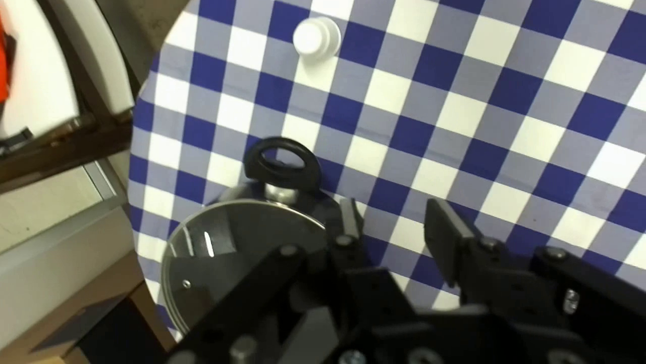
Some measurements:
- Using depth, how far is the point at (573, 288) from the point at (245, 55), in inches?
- I get 16.9 inches.
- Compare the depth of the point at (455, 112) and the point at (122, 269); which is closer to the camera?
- The closer one is the point at (455, 112).
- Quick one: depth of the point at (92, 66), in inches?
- Roughly 33.6 inches.
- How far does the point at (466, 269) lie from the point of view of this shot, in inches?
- 4.9 inches or so.
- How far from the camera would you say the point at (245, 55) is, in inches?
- Somewhere near 17.9 inches.
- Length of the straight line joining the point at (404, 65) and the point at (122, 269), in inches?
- They're about 45.3 inches apart.
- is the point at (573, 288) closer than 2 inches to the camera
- No
